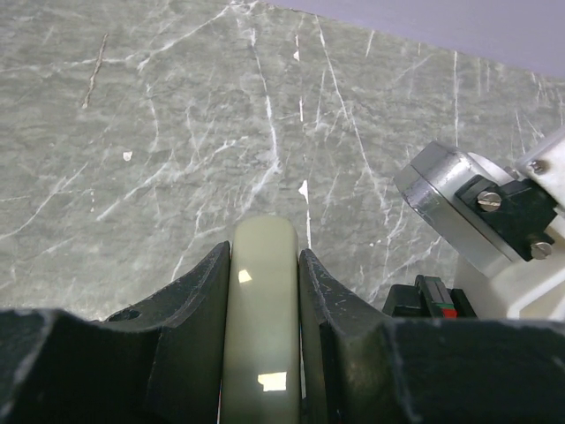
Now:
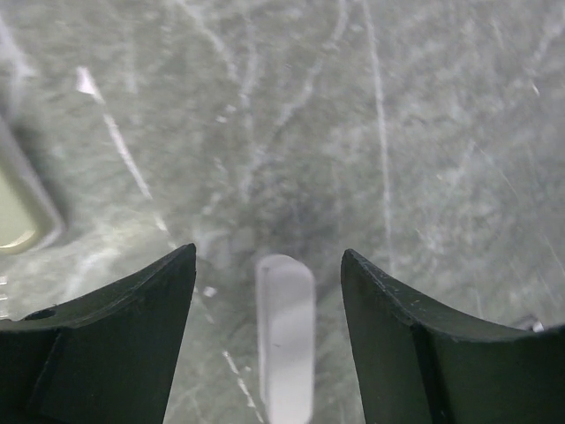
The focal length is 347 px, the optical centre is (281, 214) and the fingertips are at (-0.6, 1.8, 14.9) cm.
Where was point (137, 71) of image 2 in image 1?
[333, 196]
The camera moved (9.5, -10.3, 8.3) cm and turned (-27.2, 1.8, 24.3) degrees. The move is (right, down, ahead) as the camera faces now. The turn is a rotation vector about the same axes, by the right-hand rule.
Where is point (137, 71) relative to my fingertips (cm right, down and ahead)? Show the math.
Same point in image 1: (333, 196)
Lens distortion: small
With the camera's turn undone = (333, 196) rotated by (27.2, -1.8, -24.3) degrees = (277, -4)
Disparity in x = 277 - 137 = 140 px
Pixels from centre = 277 - 281 = -4 px
Depth = (focal length * move right - pixels from centre * move ahead) / disparity = (347 * 9.5 - (-4) * 8.3) / 140 = (3296.5 - (-33.2)) / 140 = 3329.7 / 140 = 23.8 cm
Right of the camera ~ -10.0 cm
Down from the camera ~ -9.9 cm
From the fingertips = (right, down, depth) - fingertips = (-10.0, -9.9, 23.8) - (-0.6, 1.8, 14.9) = (-9.4, -11.7, 8.9) cm
Between the fingers? no
